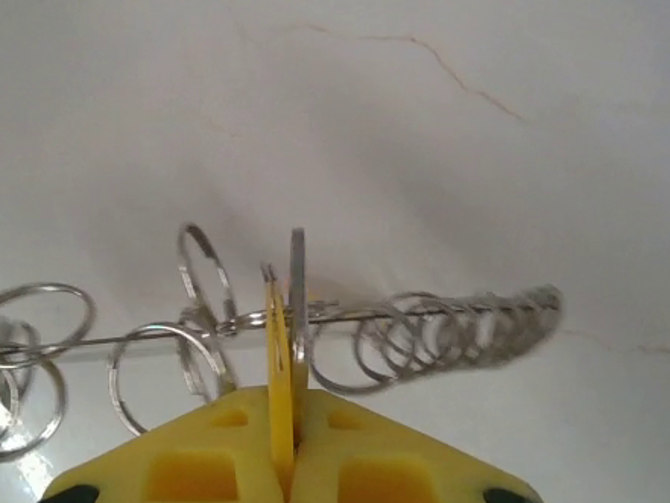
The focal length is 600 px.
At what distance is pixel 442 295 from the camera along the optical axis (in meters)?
0.284

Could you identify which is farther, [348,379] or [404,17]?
[404,17]

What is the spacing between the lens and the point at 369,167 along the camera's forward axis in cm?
29.2

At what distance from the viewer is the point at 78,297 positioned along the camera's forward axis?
0.276 meters

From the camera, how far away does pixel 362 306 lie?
0.923ft

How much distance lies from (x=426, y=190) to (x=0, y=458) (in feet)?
0.757

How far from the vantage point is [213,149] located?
0.290 meters

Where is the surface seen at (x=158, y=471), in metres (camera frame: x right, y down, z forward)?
(-0.021, 0.026, 0.070)

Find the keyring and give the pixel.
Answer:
[102, 341]

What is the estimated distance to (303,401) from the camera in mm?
84

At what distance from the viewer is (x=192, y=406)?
0.271 metres

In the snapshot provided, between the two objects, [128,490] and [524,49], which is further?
[524,49]

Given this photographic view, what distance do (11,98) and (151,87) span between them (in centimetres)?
7.4

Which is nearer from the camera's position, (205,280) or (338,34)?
(205,280)

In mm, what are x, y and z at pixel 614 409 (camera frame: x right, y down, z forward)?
(123, 69, 280)

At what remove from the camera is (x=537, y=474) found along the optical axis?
0.898 ft

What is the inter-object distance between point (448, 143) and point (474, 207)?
34mm

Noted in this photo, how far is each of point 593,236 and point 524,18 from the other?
0.380 ft
